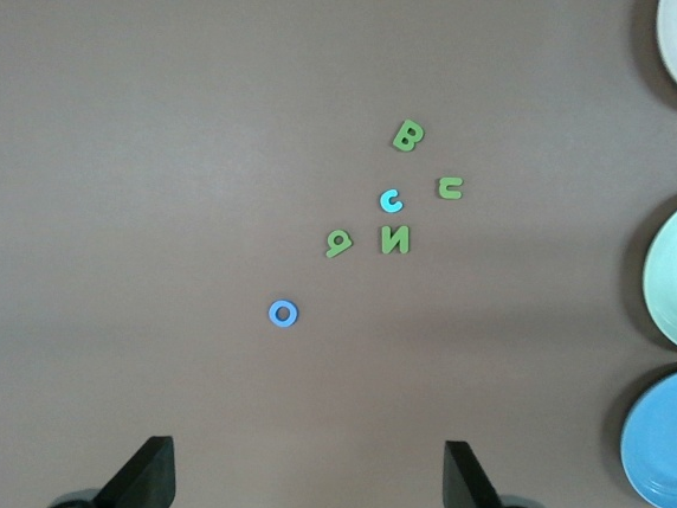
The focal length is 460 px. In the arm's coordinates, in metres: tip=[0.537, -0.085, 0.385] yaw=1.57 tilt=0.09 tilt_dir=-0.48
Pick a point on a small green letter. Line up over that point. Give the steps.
Small green letter: at (410, 135)
Where the gripper would land: (343, 288)
Offset right in the image ≈ 0.078 m
Offset up in the image ≈ 0.170 m
Image right, in the arm's axes = (cos(yaw), sin(yaw)) = (cos(1.57), sin(1.57)) = (0.001, 1.000)
Image up, in the arm's axes = (-sin(yaw), cos(yaw)) = (-1.000, 0.001)
Move = offset right × image right + offset up × image up = 0.078 × (0.001, 1.000) + 0.170 × (-1.000, 0.001) = (-0.170, 0.078) m
New position = tip + move = (0.537, -0.085) + (-0.170, 0.078) = (0.367, -0.007) m
Distance to move = √((-0.170)² + 0.078²) = 0.187 m
Lined up already (within 0.02 m)? 0.187 ≥ 0.02, so no
